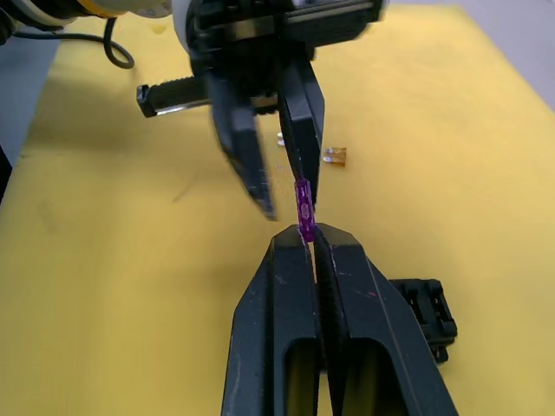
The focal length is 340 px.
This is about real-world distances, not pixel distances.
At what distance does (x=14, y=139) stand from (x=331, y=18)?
0.25m

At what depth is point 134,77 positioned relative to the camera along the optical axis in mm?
305

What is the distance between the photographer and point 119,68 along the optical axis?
309 mm

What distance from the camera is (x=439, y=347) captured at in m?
0.18

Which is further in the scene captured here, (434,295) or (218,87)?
(434,295)

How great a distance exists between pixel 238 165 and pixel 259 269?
0.06 meters

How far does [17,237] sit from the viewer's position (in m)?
0.21

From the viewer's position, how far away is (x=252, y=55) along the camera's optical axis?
134 millimetres

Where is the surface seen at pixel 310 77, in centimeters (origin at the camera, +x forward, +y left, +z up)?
(13.9, -1.3, 5.2)

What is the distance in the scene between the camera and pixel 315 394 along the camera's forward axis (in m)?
0.06

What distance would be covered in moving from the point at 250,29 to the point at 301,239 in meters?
0.09

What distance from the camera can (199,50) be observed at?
135mm

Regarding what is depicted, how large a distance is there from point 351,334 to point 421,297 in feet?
0.48

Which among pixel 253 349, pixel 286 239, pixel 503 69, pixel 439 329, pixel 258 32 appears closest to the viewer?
pixel 253 349

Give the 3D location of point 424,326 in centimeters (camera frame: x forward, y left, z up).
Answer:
(17.7, -7.7, -6.3)

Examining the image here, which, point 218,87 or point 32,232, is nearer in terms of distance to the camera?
point 218,87

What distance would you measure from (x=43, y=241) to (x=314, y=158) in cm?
18.4

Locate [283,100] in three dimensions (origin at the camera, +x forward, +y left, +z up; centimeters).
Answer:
(13.7, -0.2, 4.2)

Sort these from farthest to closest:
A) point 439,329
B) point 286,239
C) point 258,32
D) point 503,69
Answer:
point 503,69 > point 439,329 > point 258,32 > point 286,239

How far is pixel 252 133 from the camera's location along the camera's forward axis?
12.4 cm

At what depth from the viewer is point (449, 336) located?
0.18 metres

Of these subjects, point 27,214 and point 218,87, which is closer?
point 218,87
